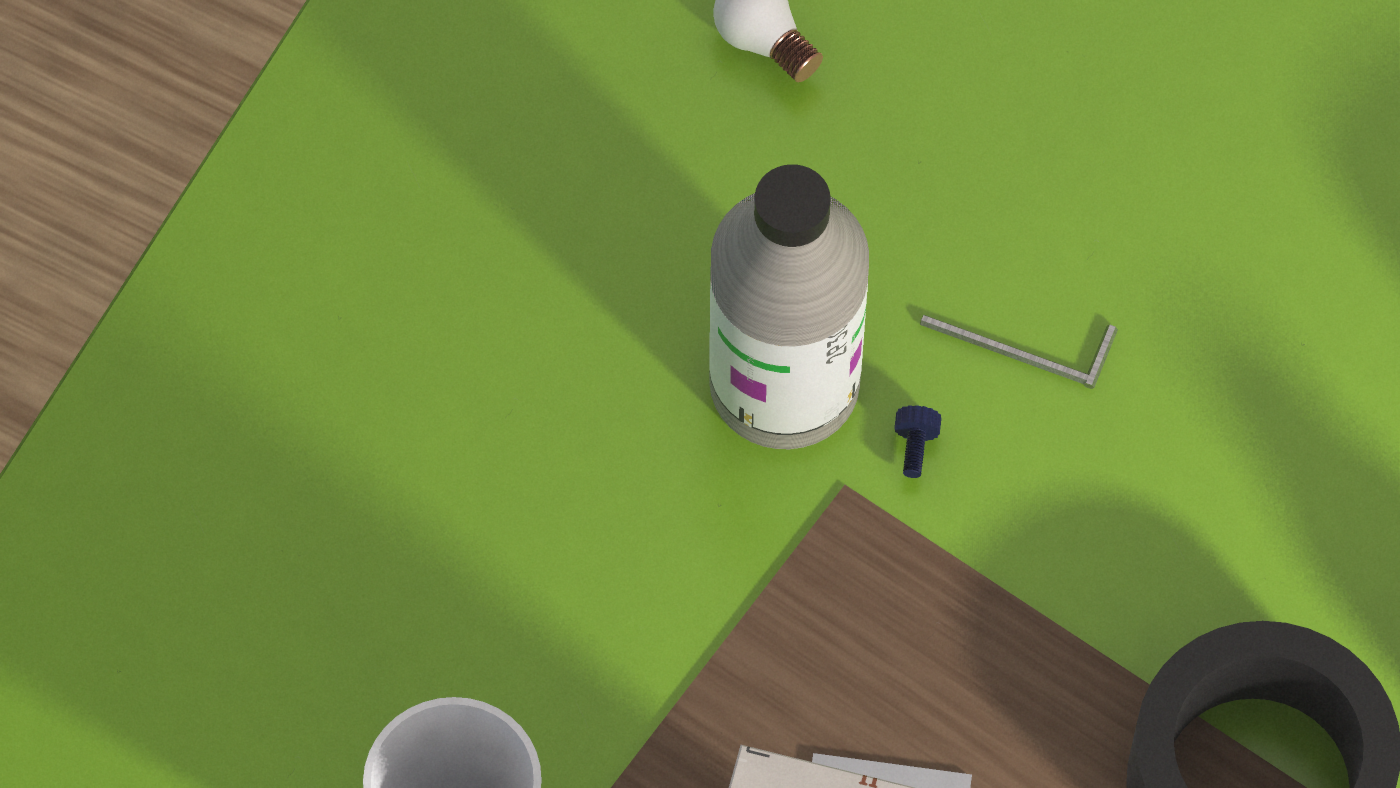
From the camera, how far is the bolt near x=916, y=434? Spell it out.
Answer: Two hundred seventeen centimetres
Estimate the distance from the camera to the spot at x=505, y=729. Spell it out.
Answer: Two hundred two centimetres
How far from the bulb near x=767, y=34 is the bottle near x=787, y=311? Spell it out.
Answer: Twenty-one centimetres
